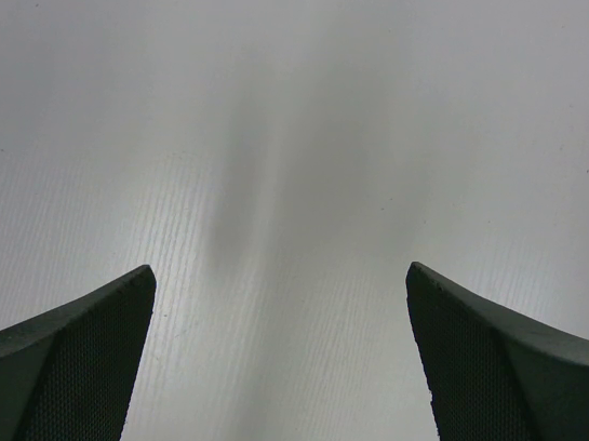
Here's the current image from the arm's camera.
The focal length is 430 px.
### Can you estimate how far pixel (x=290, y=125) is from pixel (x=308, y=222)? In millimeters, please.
70 mm

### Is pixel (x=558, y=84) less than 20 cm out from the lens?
no

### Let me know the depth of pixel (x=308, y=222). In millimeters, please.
307 mm

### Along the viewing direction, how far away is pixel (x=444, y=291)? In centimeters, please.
11.5 cm

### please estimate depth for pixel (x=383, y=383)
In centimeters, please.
32.0 cm

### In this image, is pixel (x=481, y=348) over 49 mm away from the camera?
yes

